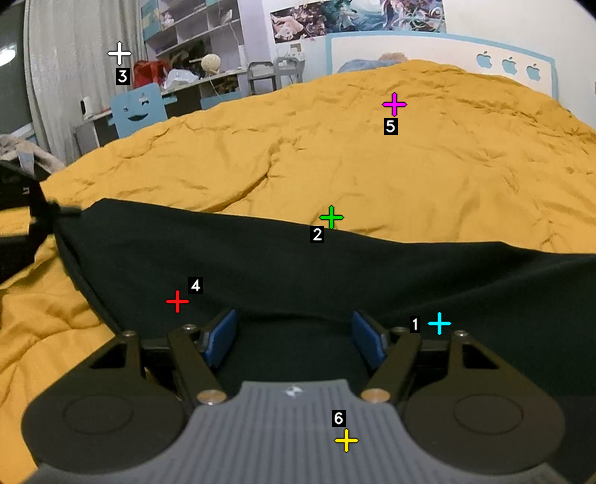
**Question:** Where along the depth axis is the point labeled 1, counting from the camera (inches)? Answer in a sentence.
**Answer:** That's 5.0 in.

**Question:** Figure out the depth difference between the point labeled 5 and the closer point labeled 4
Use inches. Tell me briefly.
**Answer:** 26.2 in behind.

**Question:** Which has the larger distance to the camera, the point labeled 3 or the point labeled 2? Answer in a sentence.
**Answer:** It would be the point labeled 3.

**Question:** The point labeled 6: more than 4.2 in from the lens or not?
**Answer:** Nope.

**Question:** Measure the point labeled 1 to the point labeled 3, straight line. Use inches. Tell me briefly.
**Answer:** About 132.2 in, straight-line.

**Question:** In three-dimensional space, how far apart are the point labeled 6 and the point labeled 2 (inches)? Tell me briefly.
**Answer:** Roughly 8.2 in in a straight line.

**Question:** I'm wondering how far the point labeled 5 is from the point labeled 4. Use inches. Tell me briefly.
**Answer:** About 37.0 in apart.

